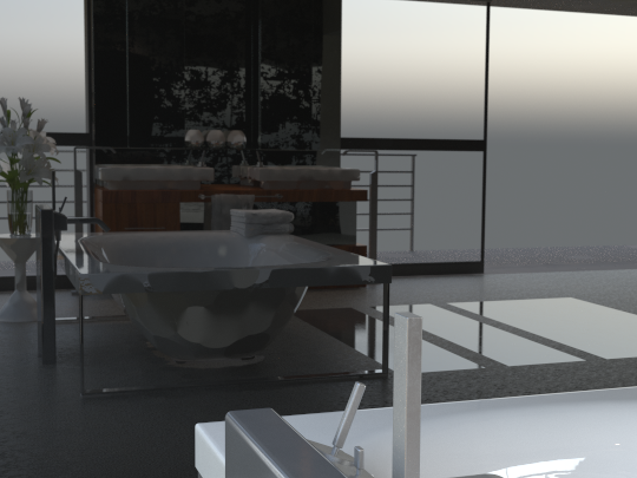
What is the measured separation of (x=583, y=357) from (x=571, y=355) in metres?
0.05

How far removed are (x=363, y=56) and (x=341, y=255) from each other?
623 mm

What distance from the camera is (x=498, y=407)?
2.09 meters

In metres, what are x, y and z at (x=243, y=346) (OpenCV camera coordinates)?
(-0.23, 0.33, 3.21)

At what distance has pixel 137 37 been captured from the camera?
3.04 meters

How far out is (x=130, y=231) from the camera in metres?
3.08

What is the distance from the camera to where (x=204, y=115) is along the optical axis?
312cm

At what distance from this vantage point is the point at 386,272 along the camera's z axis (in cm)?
334

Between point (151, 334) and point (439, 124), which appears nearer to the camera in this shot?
point (151, 334)

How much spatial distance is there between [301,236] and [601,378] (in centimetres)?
122

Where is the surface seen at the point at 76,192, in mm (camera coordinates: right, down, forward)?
(-685, -130, 3026)

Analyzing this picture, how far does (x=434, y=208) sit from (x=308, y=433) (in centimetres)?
158

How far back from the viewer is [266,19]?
10.3 feet

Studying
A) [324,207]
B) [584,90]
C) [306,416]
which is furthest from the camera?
[584,90]

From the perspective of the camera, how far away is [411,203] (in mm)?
3340

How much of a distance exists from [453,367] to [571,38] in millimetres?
1169

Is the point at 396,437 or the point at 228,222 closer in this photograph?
the point at 396,437

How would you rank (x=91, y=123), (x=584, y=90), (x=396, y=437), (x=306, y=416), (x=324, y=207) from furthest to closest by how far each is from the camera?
1. (x=584, y=90)
2. (x=324, y=207)
3. (x=91, y=123)
4. (x=306, y=416)
5. (x=396, y=437)

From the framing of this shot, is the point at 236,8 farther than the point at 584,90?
No

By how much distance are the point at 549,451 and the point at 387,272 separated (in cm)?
138

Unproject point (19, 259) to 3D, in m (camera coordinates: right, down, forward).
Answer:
(-0.83, 0.06, 2.99)

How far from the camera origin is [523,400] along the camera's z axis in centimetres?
214

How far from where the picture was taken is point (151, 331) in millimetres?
3126
